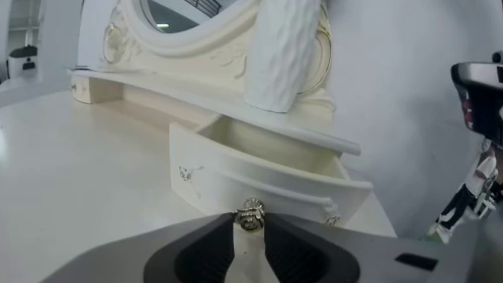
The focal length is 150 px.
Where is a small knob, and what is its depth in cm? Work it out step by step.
Position in the image: (250, 215)
Opposite edges: (241, 228), (263, 204)
Size in the image = √((263 - 241)² + (228 - 204)²) = 33 px
Physical size ≈ 2.4 cm
Distance = focal length × physical size / size in the image = 150 × 2.4 / 33 = 10.9 cm
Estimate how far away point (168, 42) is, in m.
0.278
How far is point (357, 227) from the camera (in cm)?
15.2
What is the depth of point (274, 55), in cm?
14.1
